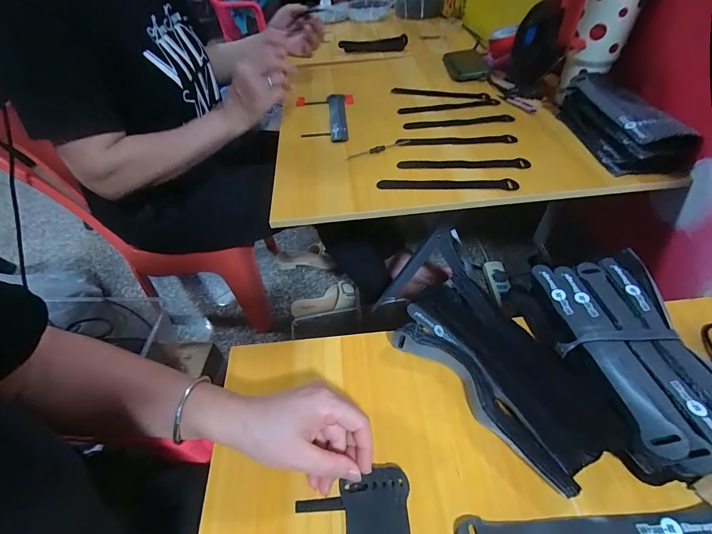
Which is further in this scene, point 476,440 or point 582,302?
point 582,302

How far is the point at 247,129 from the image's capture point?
600 millimetres

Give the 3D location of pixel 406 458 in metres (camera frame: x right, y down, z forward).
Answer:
(0.044, 0.166, 0.304)

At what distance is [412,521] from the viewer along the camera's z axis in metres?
0.274

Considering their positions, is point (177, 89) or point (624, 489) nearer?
point (624, 489)

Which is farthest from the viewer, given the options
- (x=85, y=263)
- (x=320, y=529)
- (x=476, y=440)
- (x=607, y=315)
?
(x=85, y=263)

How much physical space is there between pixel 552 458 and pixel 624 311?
0.594ft

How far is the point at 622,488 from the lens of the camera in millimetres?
293

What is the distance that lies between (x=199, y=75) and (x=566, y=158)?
732mm

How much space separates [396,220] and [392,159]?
0.466 m

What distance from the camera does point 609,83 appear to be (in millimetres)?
739

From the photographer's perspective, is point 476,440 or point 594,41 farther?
point 594,41

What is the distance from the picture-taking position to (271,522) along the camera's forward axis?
0.280 metres

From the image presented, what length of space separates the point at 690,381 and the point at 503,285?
82.1cm

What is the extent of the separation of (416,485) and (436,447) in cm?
3.6

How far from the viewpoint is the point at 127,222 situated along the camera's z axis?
2.466 ft

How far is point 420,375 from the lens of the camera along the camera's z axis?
0.358 metres

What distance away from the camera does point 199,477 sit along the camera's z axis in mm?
365

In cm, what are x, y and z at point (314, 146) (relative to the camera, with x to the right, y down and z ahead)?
(-8.1, -23.0, 65.9)

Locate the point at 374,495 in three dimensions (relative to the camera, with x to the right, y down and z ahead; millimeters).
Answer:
(14, 186, 285)

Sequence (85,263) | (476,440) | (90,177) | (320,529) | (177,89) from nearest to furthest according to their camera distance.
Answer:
(320,529) → (476,440) → (90,177) → (177,89) → (85,263)

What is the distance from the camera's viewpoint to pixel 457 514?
0.911 feet

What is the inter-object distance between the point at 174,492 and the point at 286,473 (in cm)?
14.0
